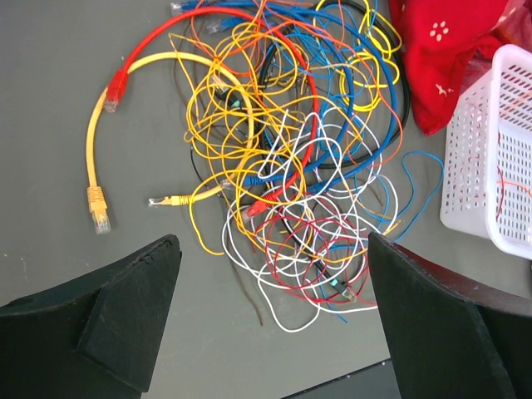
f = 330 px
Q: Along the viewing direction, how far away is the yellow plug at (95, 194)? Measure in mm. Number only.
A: 293
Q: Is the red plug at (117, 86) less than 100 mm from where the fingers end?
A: No.
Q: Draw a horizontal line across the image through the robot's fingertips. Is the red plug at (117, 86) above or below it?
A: Above.
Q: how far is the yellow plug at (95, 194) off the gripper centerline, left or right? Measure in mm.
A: 161 to the left
